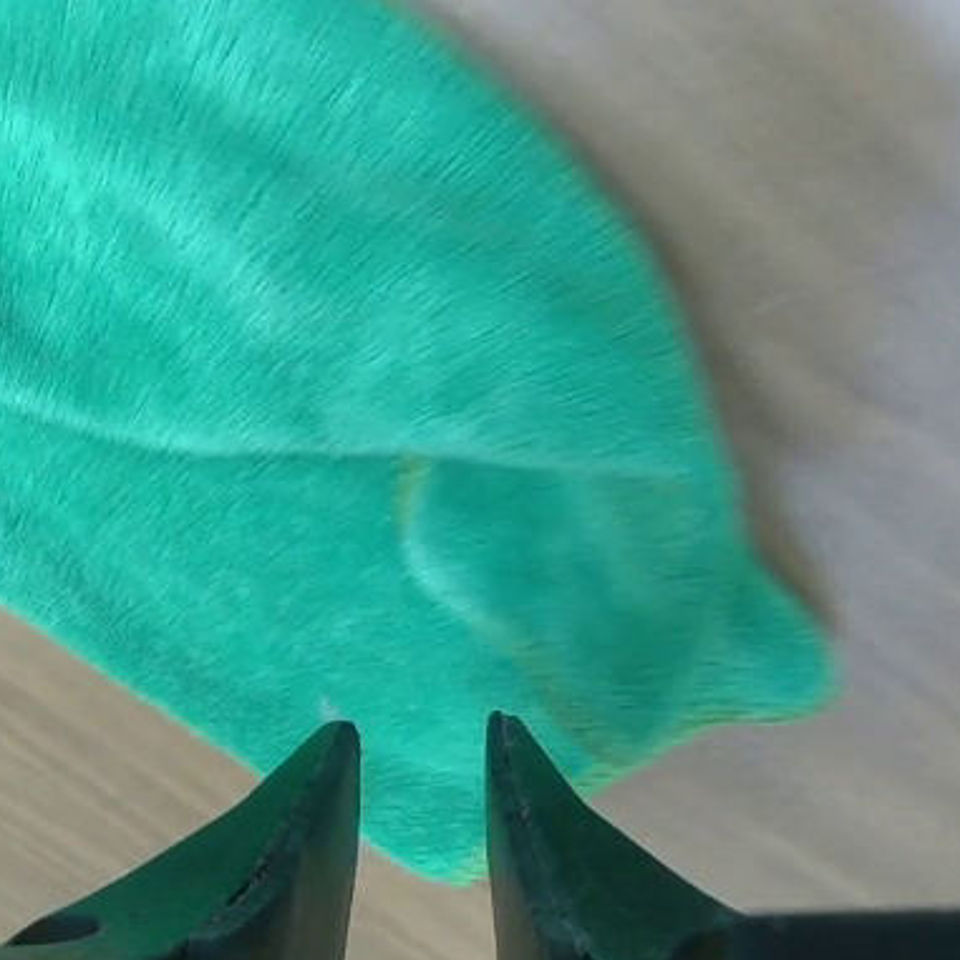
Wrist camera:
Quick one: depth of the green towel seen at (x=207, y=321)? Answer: about 15.7 cm
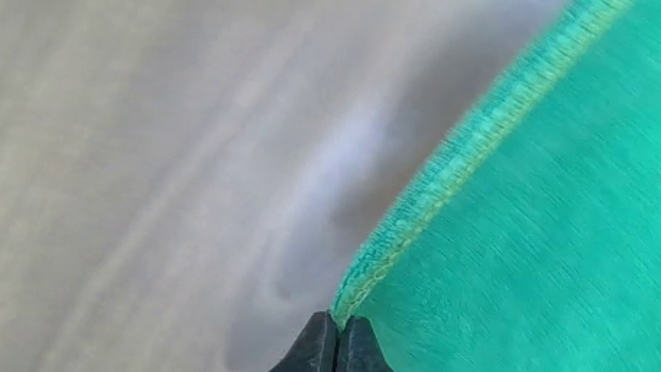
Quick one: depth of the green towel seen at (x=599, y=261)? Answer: about 18.6 cm
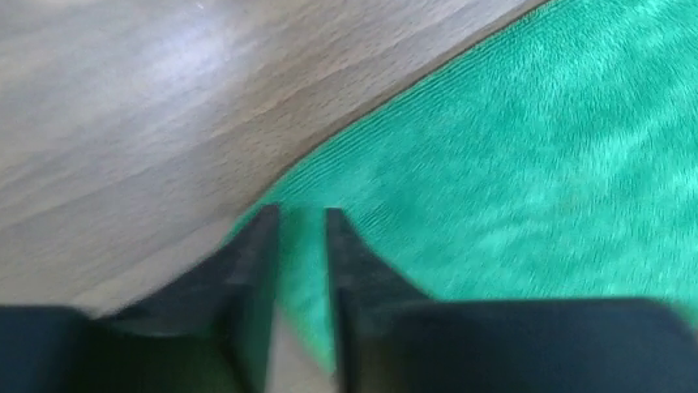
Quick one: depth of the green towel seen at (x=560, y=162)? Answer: about 18.0 cm
